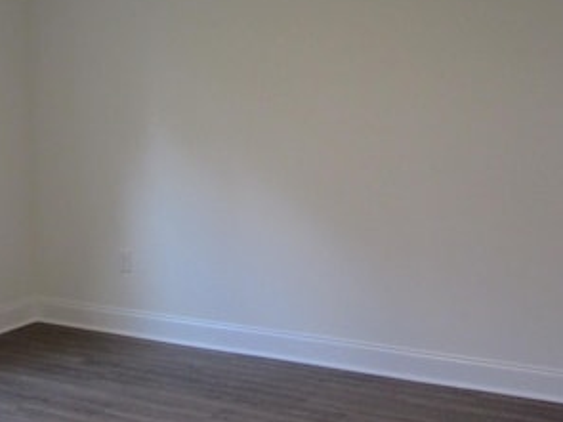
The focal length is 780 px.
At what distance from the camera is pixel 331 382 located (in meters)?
3.97

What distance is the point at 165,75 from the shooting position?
4.39 metres

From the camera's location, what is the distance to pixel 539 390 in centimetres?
379

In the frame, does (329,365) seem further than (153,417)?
Yes

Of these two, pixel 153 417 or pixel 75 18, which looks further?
pixel 75 18

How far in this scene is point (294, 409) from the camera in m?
3.64

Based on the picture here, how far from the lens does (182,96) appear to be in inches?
172

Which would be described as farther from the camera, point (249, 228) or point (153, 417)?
point (249, 228)

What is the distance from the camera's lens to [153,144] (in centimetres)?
449

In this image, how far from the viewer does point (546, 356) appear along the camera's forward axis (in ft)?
12.4

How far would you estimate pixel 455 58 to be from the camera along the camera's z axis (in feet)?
12.3

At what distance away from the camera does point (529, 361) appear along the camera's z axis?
380cm

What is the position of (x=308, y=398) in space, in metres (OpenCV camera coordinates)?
(0.12, 0.87, 3.77)

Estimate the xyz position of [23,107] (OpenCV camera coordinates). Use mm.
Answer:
(-1620, -647, 4794)

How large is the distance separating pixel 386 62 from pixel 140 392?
200cm

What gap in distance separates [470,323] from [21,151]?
9.33 feet

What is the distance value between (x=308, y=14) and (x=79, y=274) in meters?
2.15

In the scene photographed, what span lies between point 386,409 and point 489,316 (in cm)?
68

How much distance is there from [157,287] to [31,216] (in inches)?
39.7

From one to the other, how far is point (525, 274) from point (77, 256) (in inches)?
103

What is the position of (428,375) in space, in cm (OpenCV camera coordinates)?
(72, 80, 400)
